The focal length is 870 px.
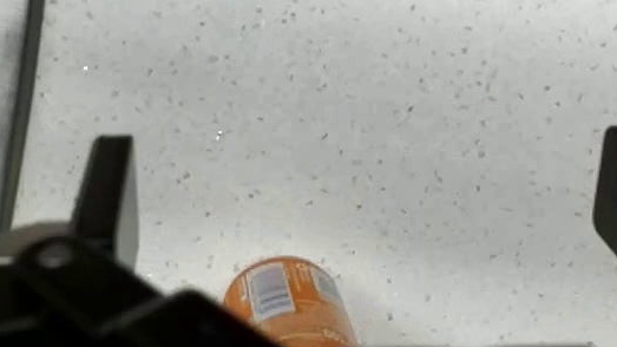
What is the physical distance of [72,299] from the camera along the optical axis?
107 mm

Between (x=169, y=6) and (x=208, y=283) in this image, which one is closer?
(x=169, y=6)

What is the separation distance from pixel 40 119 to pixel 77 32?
43mm

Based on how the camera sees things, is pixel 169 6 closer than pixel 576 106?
Yes

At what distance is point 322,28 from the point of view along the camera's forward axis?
0.377m

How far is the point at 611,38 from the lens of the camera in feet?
1.316

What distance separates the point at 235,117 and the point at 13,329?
0.278 meters

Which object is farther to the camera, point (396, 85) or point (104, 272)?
point (396, 85)

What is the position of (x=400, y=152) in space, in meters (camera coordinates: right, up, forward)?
(0.041, 0.010, 0.407)

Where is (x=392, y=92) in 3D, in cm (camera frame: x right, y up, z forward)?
(3.7, 3.7, 39.4)

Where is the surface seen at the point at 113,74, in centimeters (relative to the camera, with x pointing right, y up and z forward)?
(-8.5, 4.3, 36.9)

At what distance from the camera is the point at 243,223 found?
408mm

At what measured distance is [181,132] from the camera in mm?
385

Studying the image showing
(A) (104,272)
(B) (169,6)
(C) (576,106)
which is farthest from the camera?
(C) (576,106)

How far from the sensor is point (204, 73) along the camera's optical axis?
14.81 inches

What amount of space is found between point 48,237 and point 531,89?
32.1 centimetres

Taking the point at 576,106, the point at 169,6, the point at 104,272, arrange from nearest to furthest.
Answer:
the point at 104,272, the point at 169,6, the point at 576,106

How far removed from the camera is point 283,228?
41.3cm

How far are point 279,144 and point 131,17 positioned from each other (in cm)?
8.9

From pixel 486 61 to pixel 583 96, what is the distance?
4.9 cm

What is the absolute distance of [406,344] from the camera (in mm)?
448

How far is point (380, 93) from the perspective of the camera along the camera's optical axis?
394 mm

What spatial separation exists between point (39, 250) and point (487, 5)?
0.305 metres
